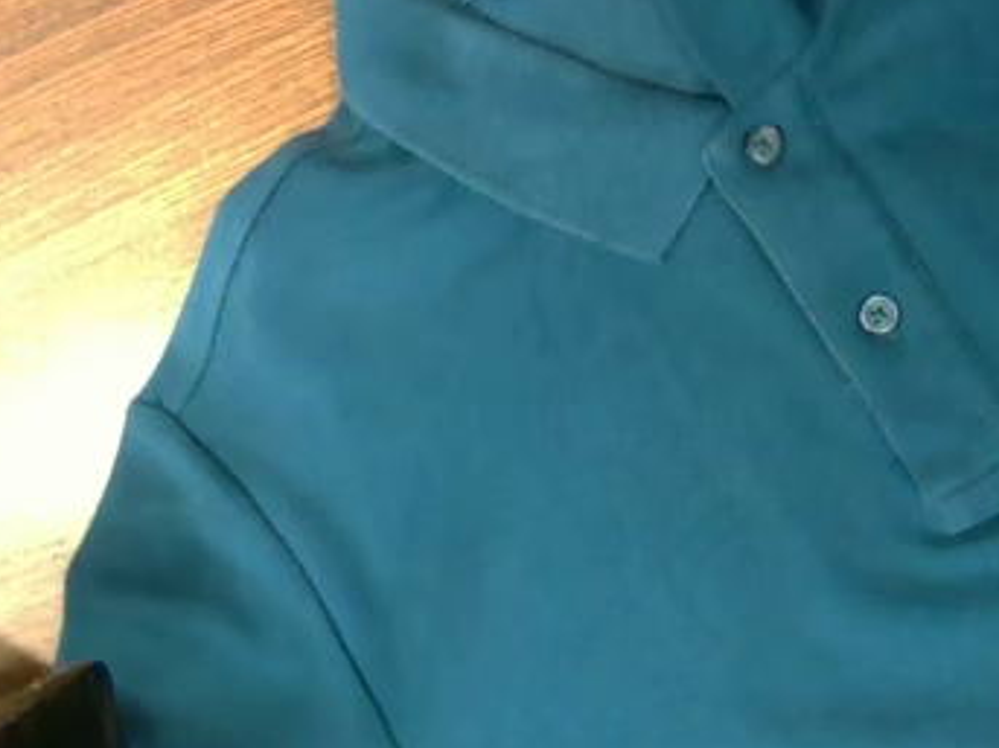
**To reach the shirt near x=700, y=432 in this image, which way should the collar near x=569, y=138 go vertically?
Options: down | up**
down

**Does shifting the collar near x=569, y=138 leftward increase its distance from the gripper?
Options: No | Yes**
Yes

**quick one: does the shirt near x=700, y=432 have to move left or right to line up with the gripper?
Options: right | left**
left

